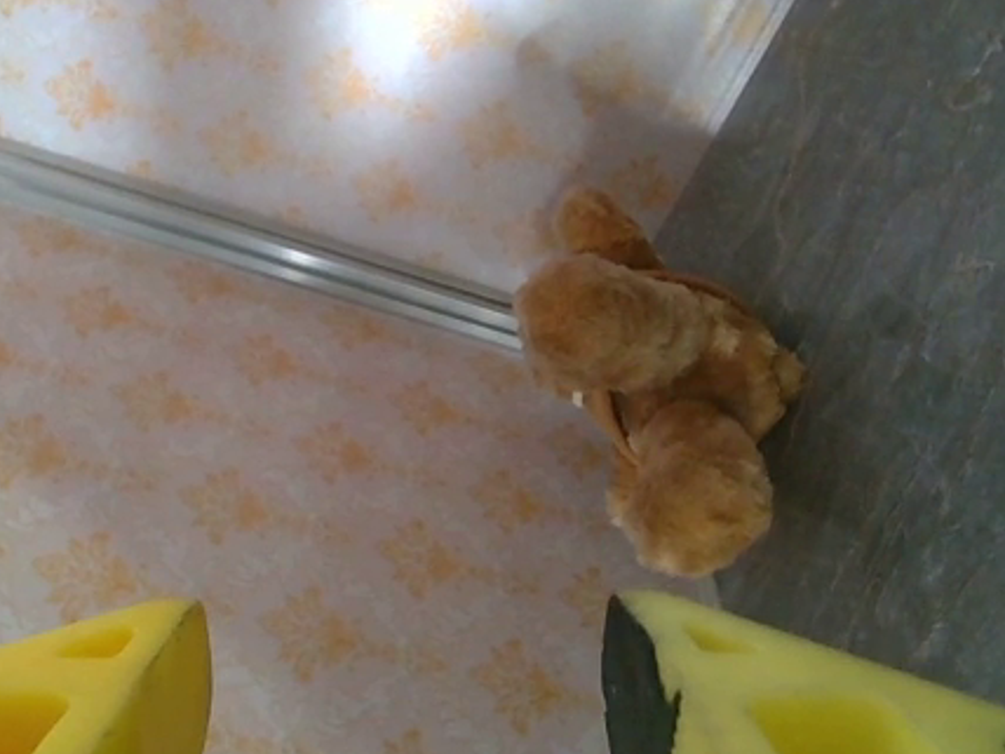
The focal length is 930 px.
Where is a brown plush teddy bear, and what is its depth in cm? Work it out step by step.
Location: (653, 351)
Edge pixels: (535, 276), (769, 510)
Size in the image = sqrt((769 - 535)**2 + (510 - 276)**2) = 331 px
Physical size ~ 15.0 cm
Distance from the camera = focal length * physical size / size in the image = 930 * 15.0 / 331 = 42.1 cm
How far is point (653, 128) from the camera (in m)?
0.698
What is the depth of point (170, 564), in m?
0.513
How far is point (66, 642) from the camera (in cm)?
8.3
